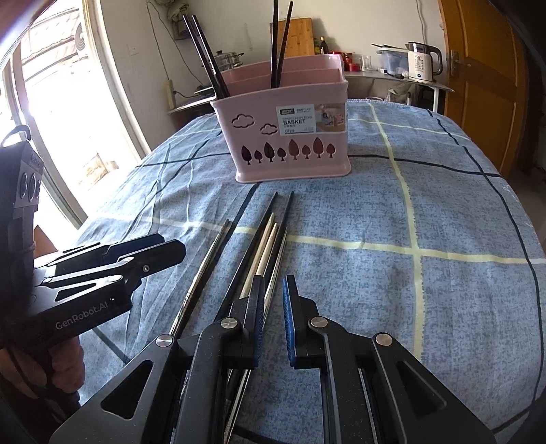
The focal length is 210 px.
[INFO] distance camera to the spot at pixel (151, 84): 985 mm
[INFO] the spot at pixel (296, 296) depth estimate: 96 mm
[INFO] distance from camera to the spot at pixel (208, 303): 150 mm
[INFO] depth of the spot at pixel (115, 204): 312 mm
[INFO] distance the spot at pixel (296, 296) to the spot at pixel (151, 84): 1574 mm
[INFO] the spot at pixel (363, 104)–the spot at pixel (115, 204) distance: 576 mm
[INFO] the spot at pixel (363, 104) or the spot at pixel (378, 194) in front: the spot at pixel (378, 194)
